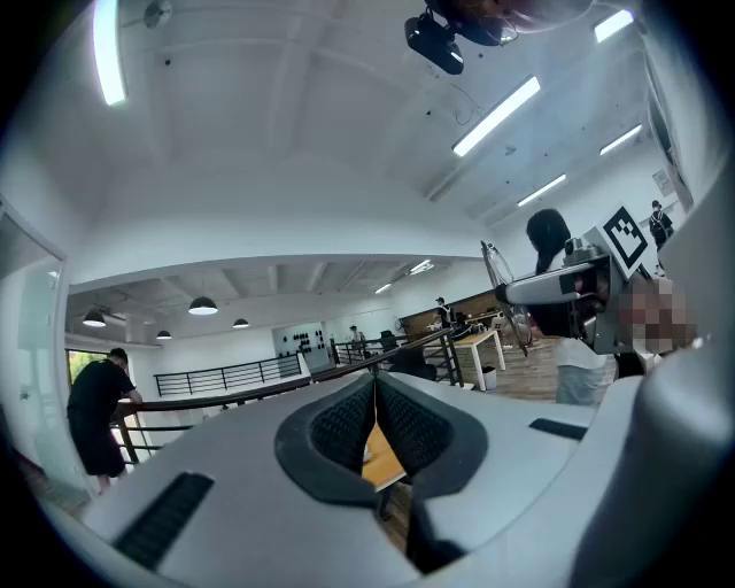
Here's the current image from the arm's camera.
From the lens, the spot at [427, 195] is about 3267 mm away.
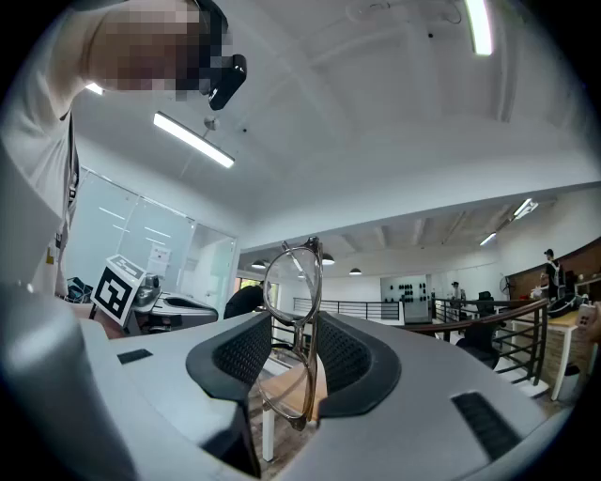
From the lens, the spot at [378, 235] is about 5311 mm away.
